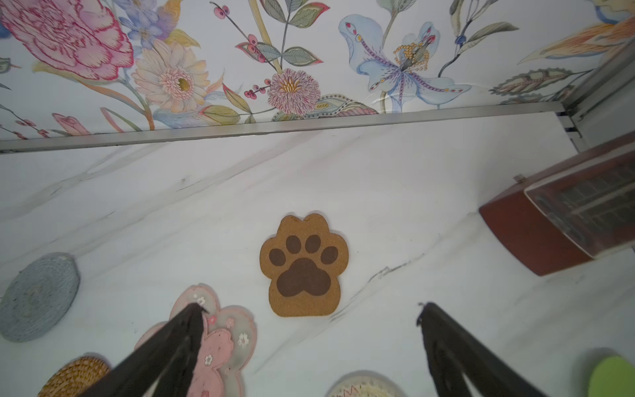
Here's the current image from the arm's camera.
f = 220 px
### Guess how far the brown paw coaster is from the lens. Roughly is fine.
29 cm

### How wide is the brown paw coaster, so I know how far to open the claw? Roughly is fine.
11 cm

